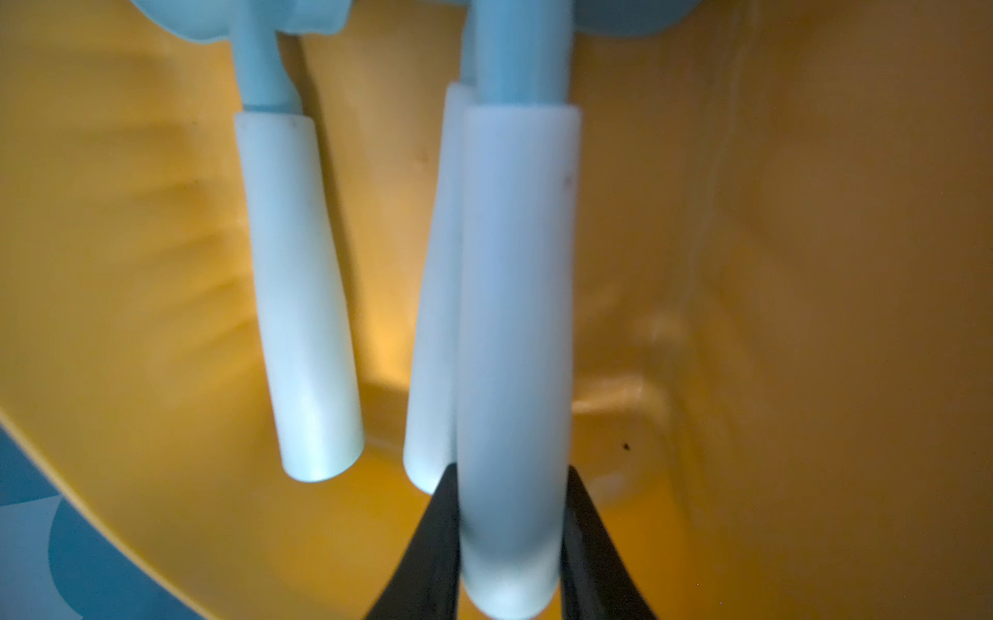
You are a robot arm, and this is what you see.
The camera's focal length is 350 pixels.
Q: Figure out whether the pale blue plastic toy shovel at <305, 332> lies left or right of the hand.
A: left
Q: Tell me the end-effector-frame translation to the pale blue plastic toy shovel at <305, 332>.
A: 5.2 cm left, 3.7 cm up, 1.7 cm forward
